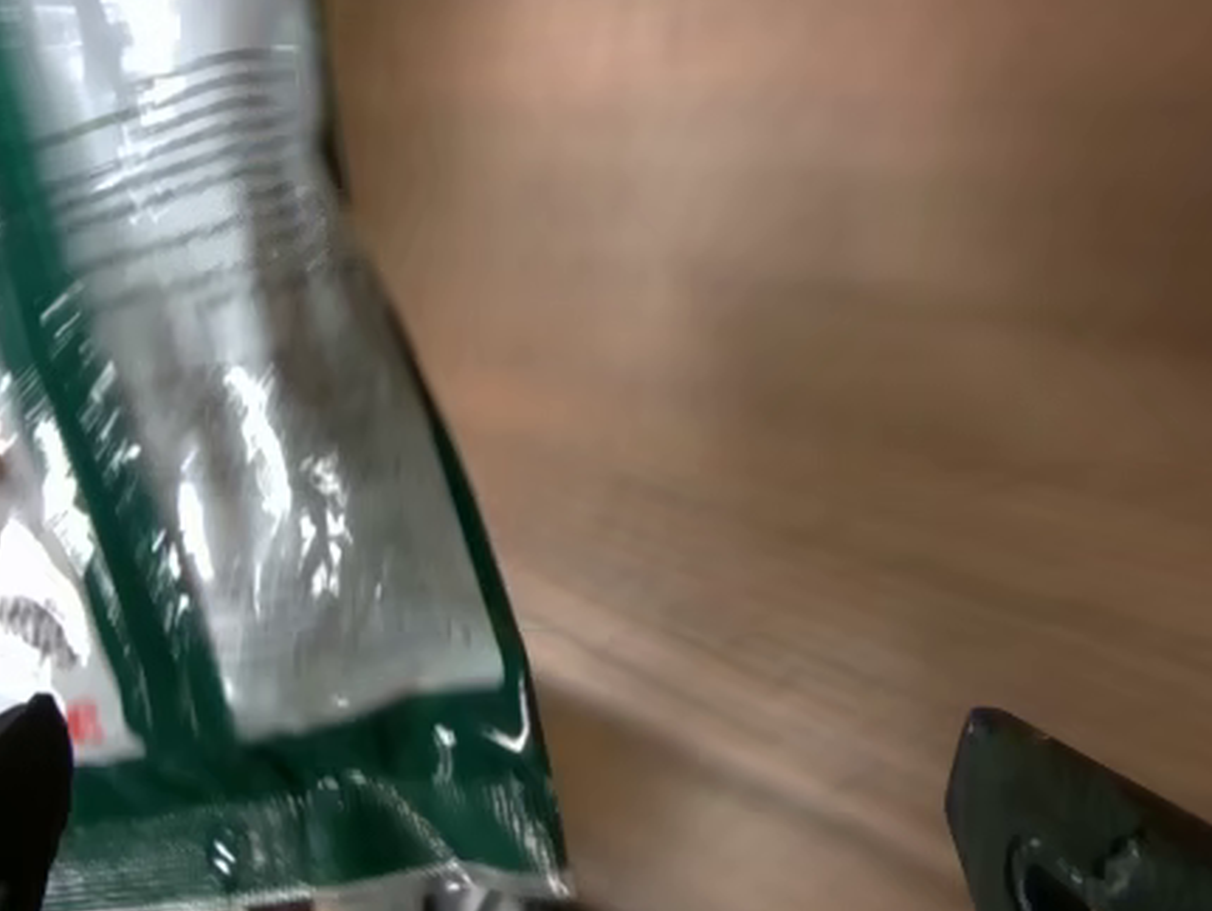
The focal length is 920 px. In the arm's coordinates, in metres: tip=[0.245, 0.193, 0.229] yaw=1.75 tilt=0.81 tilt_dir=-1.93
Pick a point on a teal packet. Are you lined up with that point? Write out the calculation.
Teal packet: at (328, 765)
Where the gripper would land if lowered straight down: (1049, 506)
Offset right in the picture ≈ -0.060 m
Offset up in the picture ≈ -0.026 m
Picture right, in the arm's axes = (cos(yaw), sin(yaw)) = (cos(1.75), sin(1.75)) = (-0.178, 0.984)
Picture up, in the arm's axes = (-sin(yaw), cos(yaw)) = (-0.984, -0.178)
Move = offset right * picture right + offset up * picture up = -0.060 * (-0.178, 0.984) + (-0.026) * (-0.984, -0.178) = (0.036, -0.054) m
Goal = tip + move = (0.245, 0.193) + (0.036, -0.054) = (0.281, 0.139) m
Distance to move = sqrt(0.036^2 + (-0.054)^2) = 0.065 m
Lined up (within 0.02 m)? 0.065 >= 0.02, so no
